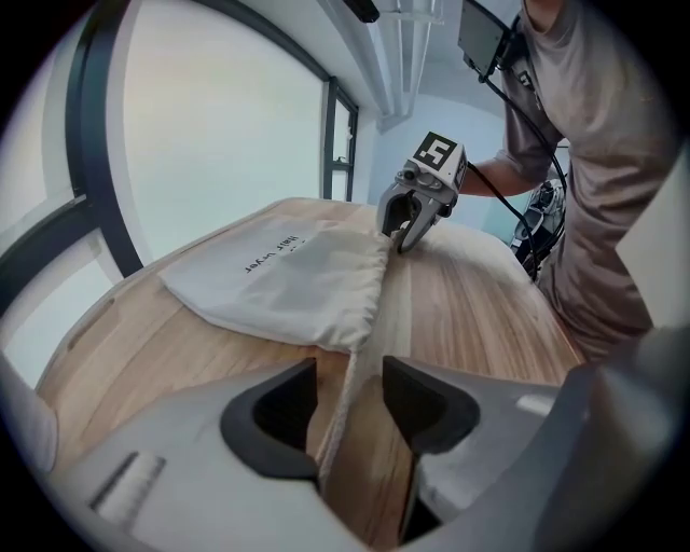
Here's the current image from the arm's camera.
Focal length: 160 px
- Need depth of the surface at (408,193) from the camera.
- Looking through the camera, the surface at (408,193) is about 24.5 cm away.
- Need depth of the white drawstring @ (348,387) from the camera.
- Looking through the camera, the white drawstring @ (348,387) is about 9.7 cm away.
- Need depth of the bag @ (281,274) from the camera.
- Looking through the camera, the bag @ (281,274) is about 14.3 cm away.
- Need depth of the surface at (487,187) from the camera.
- Looking through the camera, the surface at (487,187) is about 22.0 cm away.
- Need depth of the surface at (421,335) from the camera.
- Looking through the camera, the surface at (421,335) is about 13.6 cm away.
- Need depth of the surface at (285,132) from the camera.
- Looking through the camera, the surface at (285,132) is about 83.2 cm away.
